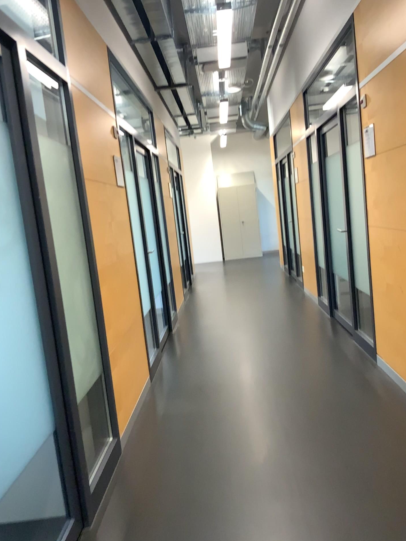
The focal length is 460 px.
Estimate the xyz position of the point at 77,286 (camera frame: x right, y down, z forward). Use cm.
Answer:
(-64, 8, 233)

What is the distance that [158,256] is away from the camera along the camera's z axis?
15.0ft

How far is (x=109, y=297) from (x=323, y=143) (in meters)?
2.89

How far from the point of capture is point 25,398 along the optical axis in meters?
1.66

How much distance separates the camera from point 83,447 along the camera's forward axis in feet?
6.87

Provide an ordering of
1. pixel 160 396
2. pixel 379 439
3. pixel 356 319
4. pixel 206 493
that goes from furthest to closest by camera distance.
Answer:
pixel 356 319
pixel 160 396
pixel 379 439
pixel 206 493

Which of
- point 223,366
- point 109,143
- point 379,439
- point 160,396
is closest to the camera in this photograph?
point 379,439

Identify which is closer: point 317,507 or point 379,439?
point 317,507

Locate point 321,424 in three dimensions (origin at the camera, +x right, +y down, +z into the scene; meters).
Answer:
(0.71, 0.92, 2.74)

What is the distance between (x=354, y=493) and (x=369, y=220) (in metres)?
1.89

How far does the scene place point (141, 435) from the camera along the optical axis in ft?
9.35

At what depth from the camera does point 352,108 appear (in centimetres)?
373

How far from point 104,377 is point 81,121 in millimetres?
1437

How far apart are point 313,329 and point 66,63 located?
11.3ft

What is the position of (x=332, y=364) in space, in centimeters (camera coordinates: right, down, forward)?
(105, 76, 373)

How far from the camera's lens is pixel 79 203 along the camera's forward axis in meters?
2.46

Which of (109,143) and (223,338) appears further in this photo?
(223,338)

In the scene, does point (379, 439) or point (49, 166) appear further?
point (379, 439)

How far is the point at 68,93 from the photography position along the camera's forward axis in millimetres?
2437

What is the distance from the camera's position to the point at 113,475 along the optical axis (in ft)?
7.88

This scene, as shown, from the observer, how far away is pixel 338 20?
151 inches

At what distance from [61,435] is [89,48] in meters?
2.39

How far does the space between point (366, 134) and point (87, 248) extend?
6.51ft
